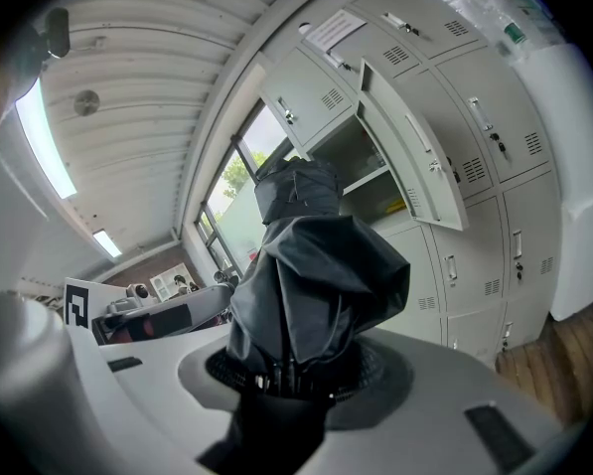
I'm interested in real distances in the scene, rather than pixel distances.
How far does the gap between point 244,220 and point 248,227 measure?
124mm

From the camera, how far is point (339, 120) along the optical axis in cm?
45.7

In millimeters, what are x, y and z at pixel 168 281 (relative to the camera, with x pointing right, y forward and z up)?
(-3219, 3001, -1090)

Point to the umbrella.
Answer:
[312,275]

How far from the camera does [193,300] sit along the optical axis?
0.104 meters

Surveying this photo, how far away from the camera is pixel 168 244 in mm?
3233

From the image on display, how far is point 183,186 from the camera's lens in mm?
2204

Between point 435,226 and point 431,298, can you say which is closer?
point 435,226

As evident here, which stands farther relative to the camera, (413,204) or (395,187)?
(395,187)

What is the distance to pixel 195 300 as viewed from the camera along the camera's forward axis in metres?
0.105

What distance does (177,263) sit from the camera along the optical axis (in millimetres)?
3289

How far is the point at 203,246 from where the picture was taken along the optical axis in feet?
10.808

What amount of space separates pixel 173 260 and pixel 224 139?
333.9 cm

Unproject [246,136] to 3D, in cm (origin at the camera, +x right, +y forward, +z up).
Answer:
(-63.2, 166.5, 129.1)

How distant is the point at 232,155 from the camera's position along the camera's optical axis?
186.8cm

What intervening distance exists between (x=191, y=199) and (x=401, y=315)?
10.818ft

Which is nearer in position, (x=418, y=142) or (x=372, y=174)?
(x=418, y=142)

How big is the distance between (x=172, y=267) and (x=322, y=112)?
14.528 ft
